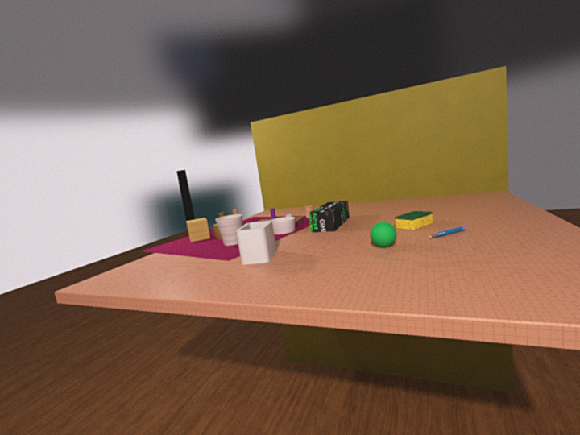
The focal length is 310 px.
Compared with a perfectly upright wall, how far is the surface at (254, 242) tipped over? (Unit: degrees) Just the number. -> 0
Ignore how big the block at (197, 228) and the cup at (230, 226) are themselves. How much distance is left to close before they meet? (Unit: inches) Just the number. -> 4.9
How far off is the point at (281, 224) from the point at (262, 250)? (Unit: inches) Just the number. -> 11.0
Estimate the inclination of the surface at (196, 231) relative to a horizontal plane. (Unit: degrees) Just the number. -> 90
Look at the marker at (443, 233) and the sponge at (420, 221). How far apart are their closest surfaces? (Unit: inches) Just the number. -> 3.3
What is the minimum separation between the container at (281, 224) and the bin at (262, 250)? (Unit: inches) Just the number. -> 7.1
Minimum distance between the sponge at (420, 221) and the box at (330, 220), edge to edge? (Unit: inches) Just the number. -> 6.7
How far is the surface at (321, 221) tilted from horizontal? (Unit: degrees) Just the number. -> 90
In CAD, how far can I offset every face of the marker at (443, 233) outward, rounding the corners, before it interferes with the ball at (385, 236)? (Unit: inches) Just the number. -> 3.1
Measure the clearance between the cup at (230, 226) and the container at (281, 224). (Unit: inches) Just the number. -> 3.6
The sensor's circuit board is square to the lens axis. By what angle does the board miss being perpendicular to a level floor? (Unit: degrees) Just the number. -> 9
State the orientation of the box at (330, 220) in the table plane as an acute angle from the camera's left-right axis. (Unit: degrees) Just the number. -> 67
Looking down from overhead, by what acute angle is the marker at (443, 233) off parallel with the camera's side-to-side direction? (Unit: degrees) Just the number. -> 20
